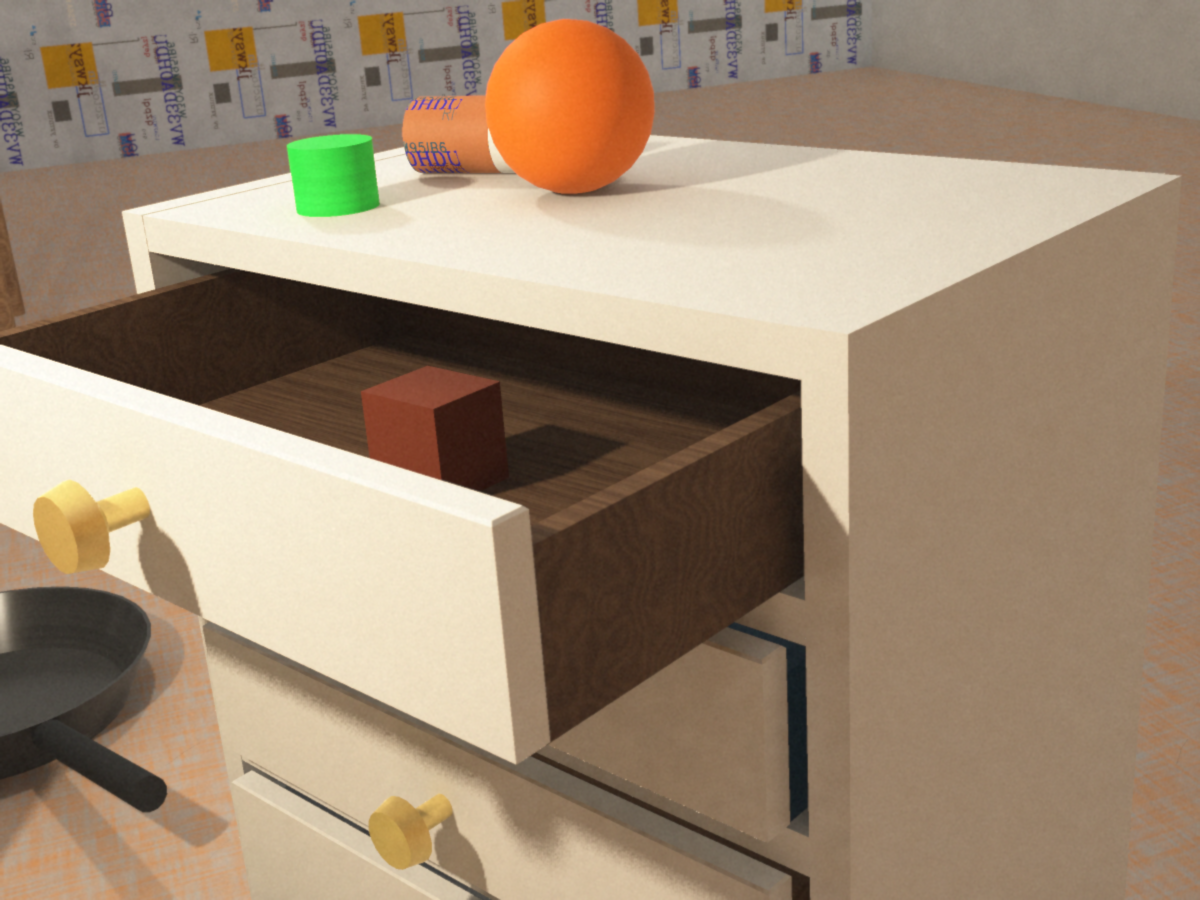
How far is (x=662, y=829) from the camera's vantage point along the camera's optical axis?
0.490m

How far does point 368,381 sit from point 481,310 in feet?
0.549

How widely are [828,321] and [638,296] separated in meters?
0.064

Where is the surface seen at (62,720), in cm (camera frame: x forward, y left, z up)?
(99.0, 36.6, -18.4)

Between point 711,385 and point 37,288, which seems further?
point 37,288

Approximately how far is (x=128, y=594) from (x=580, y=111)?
85.5 cm

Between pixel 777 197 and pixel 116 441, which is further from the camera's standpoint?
pixel 777 197

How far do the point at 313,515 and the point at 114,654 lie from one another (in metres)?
0.830

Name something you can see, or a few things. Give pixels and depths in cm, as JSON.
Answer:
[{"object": "cylinder", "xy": [333, 175], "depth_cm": 56.6}, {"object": "block", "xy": [439, 426], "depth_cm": 48.7}]

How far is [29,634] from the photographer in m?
1.166

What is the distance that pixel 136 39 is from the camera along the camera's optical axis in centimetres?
344.6

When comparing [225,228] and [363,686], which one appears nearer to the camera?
[363,686]

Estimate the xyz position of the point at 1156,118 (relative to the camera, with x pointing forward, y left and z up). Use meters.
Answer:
(3.075, -1.176, 0.701)

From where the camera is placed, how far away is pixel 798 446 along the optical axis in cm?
42.1

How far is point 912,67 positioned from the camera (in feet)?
13.038

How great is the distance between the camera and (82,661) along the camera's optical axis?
1138mm

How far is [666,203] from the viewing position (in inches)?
21.78

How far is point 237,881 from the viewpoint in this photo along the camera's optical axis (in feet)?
2.870
